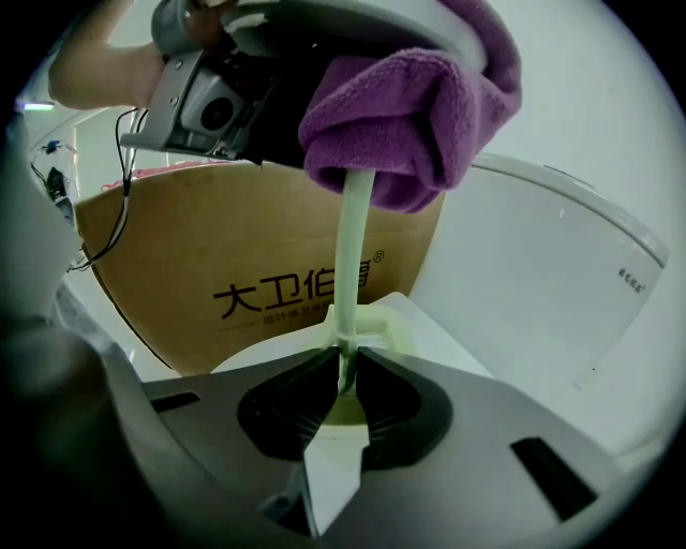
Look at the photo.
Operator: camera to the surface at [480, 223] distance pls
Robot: Approx. 8.0 inches.
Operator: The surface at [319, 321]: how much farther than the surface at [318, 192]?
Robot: Approx. 5.7 inches.
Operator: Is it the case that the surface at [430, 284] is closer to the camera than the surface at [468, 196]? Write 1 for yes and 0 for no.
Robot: 0
